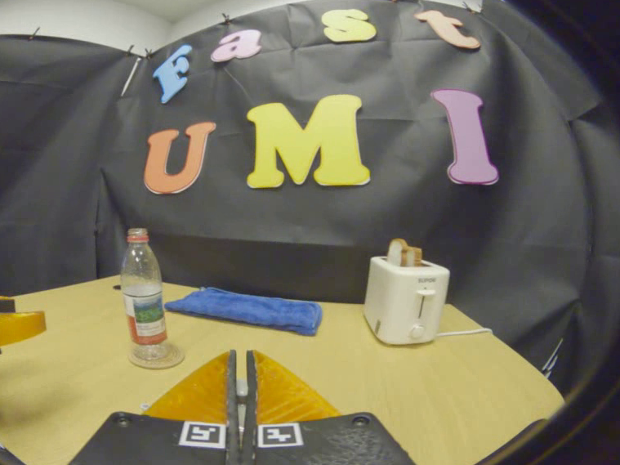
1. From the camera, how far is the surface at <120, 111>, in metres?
about 1.072 m
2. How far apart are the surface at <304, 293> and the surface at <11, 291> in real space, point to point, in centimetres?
about 122.9 cm
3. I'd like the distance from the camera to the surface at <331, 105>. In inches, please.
about 30.5 in
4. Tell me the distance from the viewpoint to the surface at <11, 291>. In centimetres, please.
about 54.9 cm
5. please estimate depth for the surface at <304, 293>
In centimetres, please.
about 80.6 cm
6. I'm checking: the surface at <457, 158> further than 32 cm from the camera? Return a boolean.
true
